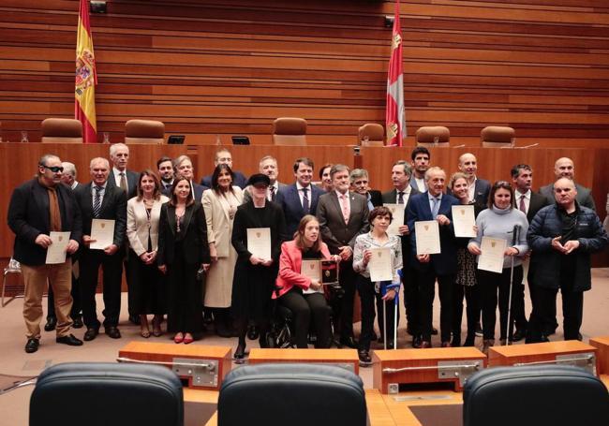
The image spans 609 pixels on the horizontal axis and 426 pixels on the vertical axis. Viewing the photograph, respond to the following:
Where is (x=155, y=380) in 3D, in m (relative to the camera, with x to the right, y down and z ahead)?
(-0.36, 0.40, 1.41)

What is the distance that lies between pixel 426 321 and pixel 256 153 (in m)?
2.94

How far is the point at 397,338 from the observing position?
514 cm

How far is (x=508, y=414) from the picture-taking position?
1.43 m

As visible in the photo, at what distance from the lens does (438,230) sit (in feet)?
14.7

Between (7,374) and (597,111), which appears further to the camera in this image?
(597,111)

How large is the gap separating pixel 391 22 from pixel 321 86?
4.75 ft

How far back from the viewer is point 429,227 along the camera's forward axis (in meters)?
4.48

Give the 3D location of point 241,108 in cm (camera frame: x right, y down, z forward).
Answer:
(-96, -159, 889)

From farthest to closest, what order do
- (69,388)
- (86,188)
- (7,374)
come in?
1. (86,188)
2. (7,374)
3. (69,388)

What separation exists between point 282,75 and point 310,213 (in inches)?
172

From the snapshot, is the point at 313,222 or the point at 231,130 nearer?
the point at 313,222

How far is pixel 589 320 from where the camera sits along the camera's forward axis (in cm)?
576

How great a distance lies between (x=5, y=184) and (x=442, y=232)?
465 centimetres

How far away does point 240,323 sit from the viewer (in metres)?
4.61

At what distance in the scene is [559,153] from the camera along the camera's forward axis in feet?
25.1

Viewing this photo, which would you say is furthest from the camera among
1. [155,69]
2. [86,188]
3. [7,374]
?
[155,69]

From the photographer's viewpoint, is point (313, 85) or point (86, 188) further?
point (313, 85)

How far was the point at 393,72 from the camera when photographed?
888cm

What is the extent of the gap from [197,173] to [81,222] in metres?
1.96

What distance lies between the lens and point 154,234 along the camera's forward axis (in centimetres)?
510

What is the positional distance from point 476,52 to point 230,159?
5.58 meters

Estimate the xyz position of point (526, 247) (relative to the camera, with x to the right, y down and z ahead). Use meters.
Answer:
(1.68, 0.26, 4.44)
